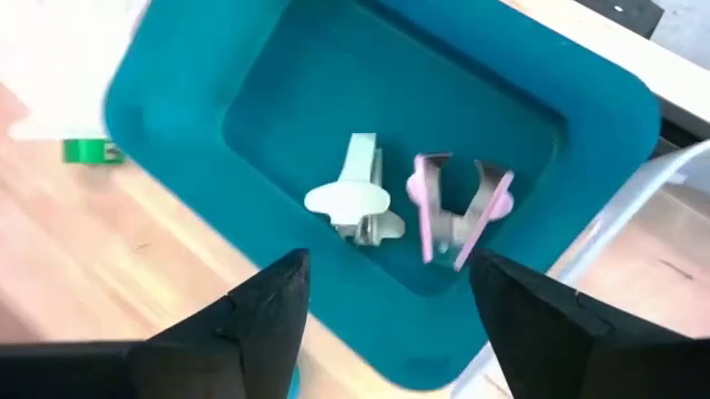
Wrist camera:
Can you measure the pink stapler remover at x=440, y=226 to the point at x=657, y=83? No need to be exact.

11 centimeters

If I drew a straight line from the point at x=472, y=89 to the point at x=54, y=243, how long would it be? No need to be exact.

30 centimeters

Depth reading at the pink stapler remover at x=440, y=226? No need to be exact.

17 centimeters

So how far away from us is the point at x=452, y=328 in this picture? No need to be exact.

15 centimeters

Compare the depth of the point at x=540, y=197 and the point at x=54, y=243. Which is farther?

the point at x=54, y=243

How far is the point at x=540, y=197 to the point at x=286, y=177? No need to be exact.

13 centimeters

